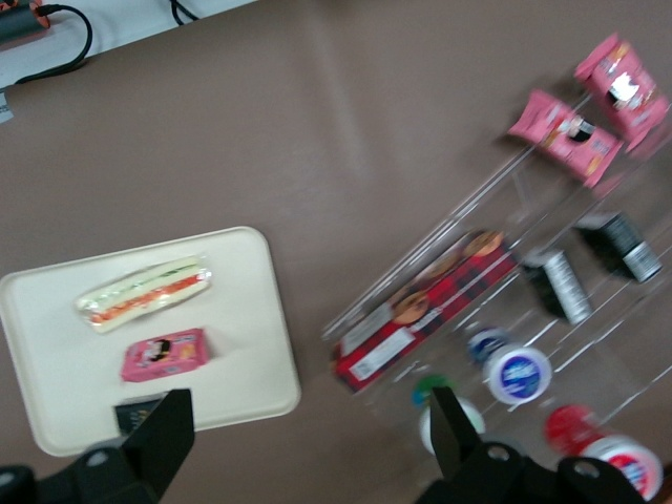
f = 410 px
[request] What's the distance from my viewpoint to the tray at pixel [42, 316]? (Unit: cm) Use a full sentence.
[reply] The tray at pixel [42, 316] is at a depth of 56.2cm.
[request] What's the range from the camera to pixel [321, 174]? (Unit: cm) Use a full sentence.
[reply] Measured from the camera, pixel [321, 174] is 54.0cm away.
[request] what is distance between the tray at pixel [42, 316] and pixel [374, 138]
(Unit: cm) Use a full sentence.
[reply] The tray at pixel [42, 316] and pixel [374, 138] sit about 52.3cm from each other.
